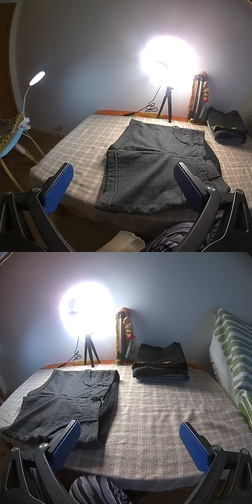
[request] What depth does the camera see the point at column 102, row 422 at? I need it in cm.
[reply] 31.9
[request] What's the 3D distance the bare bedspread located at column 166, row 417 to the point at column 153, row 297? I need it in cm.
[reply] 59.1
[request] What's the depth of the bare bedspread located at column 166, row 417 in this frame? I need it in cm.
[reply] 33.4
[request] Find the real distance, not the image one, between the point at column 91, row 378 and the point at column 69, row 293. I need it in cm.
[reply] 46.8
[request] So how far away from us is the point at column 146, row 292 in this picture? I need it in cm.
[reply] 51.8
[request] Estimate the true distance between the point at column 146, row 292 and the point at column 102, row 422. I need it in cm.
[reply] 64.4
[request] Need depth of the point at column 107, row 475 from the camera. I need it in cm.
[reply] 19.3
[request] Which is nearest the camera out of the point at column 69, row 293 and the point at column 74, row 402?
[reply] point at column 74, row 402
